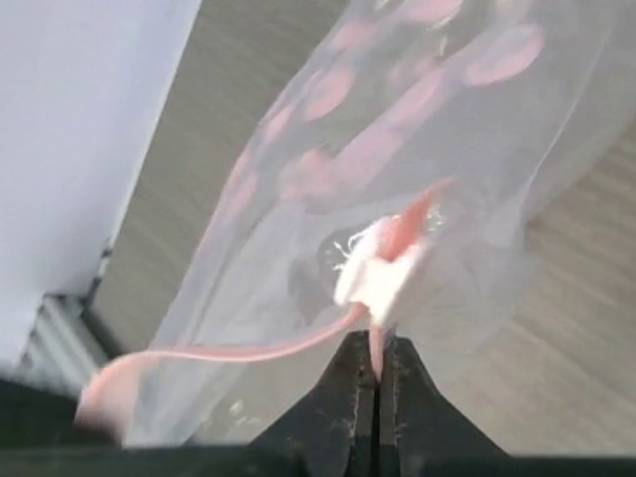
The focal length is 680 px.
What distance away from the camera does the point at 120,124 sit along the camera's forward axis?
658 millimetres

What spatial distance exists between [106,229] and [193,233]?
0.582 ft

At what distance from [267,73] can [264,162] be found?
0.071m

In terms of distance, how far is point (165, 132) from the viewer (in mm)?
585

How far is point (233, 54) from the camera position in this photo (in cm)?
52.8

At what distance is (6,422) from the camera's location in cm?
18.0

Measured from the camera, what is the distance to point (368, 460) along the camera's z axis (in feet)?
0.268

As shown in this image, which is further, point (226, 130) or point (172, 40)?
point (172, 40)

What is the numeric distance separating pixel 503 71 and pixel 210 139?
10.08 inches

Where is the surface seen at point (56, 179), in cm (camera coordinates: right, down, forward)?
(-23.7, -5.3, 65.2)

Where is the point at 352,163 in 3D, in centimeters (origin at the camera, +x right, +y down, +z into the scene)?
(2.2, -4.6, 42.1)

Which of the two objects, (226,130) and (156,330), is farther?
(156,330)

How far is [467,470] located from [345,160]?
39.7 cm

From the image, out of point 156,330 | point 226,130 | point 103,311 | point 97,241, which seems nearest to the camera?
point 226,130

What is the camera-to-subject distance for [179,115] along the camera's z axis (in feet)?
1.877

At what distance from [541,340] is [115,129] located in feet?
1.542

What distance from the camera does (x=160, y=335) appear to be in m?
0.555

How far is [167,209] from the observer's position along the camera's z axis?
22.62 inches

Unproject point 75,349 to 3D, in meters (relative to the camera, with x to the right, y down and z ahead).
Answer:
(-0.226, 0.105, 0.658)

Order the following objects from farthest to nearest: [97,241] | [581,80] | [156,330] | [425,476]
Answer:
[97,241] → [156,330] → [581,80] → [425,476]

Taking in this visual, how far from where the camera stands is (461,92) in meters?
0.376

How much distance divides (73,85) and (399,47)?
1.094 feet

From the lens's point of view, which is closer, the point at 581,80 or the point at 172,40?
the point at 581,80
